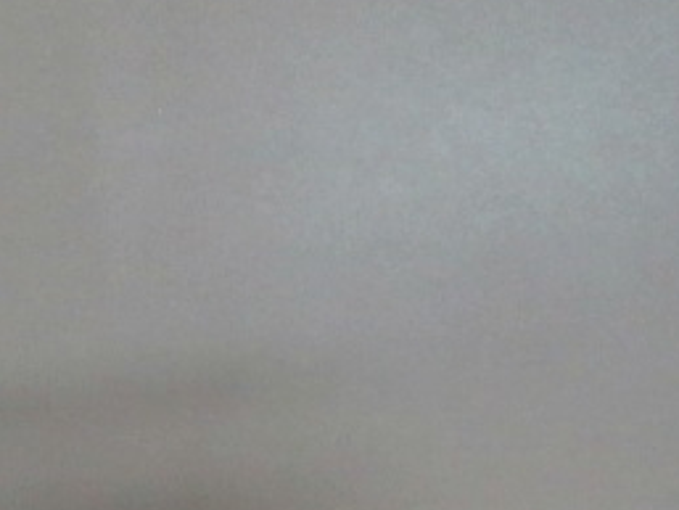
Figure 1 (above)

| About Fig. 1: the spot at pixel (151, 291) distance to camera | 600 mm |
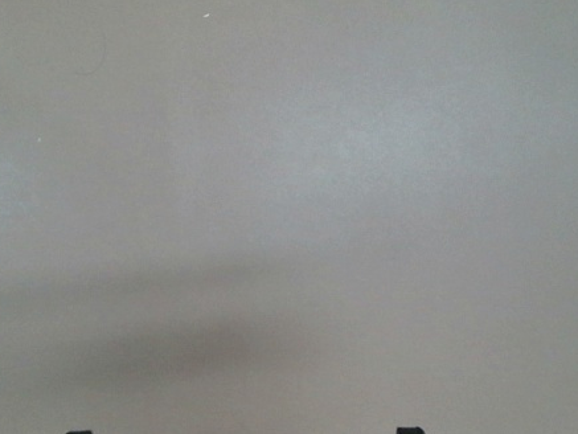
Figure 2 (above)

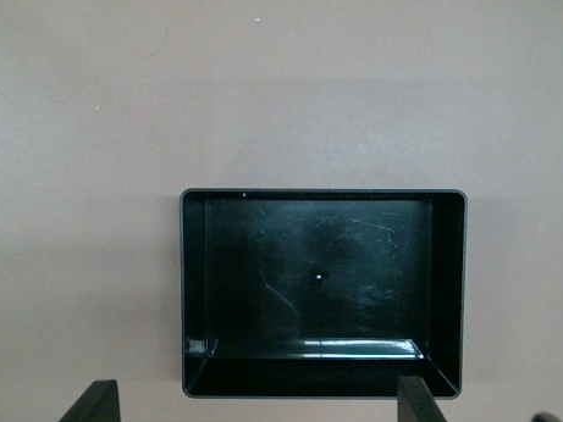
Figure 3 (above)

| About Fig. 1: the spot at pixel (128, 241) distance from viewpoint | 599 mm |
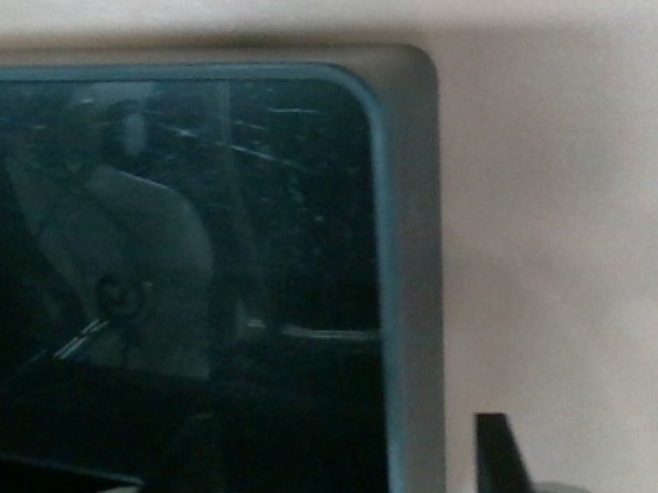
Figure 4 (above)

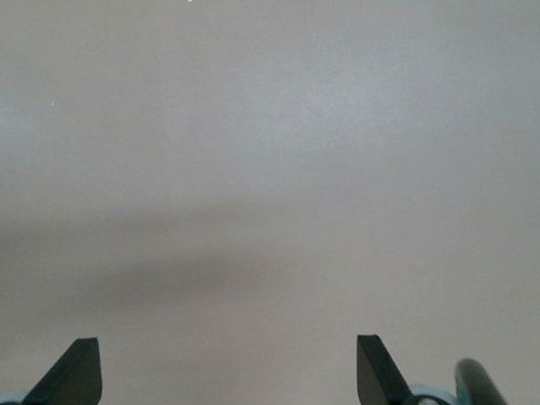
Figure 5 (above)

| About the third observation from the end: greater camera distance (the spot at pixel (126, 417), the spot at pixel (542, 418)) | the spot at pixel (126, 417) |
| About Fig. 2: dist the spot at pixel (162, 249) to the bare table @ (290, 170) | 178 mm |
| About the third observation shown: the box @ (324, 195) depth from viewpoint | 601 mm |
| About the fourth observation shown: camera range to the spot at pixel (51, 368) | 338 mm |
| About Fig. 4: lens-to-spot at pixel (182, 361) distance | 307 mm |
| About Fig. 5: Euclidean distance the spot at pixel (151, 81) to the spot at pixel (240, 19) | 150 mm |
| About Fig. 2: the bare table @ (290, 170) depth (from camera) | 599 mm |
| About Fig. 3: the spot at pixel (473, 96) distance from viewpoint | 613 mm |
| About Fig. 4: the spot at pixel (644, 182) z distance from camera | 223 mm |
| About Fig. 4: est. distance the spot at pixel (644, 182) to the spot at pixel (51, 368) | 277 mm |
